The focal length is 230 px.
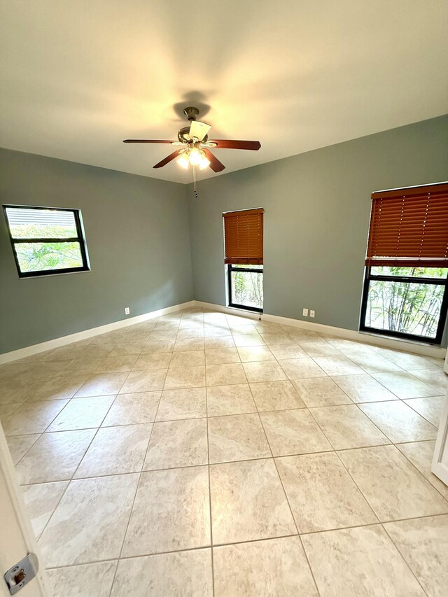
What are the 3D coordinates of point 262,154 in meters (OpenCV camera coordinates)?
(0.54, -2.00, 3.15)

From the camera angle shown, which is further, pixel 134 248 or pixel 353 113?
pixel 134 248

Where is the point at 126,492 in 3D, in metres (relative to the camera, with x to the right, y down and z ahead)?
(-0.58, 1.14, 1.34)

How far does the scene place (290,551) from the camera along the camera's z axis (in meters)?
1.06

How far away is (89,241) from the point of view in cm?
346

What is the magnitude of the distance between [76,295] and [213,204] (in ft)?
9.15

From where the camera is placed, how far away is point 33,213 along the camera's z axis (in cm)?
299

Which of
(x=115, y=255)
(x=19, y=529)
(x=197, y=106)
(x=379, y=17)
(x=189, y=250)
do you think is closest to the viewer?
(x=19, y=529)

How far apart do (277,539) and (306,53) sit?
286 centimetres

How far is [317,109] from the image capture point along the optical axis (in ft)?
7.02

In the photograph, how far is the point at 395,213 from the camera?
8.75 ft

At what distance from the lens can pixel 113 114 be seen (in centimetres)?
210

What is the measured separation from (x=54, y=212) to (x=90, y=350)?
199 centimetres

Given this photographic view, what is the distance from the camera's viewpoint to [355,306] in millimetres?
3113

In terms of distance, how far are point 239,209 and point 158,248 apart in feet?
5.46

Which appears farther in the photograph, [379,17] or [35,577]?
[379,17]

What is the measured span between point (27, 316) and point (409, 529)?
4.08 meters

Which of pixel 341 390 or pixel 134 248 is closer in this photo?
pixel 341 390

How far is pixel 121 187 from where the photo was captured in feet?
12.1

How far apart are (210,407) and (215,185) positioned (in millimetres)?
3707

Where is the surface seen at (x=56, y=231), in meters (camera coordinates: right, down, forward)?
(-2.35, -0.94, 3.20)

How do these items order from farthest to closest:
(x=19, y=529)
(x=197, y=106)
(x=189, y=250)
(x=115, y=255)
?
(x=189, y=250) → (x=115, y=255) → (x=197, y=106) → (x=19, y=529)

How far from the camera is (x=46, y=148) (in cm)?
272
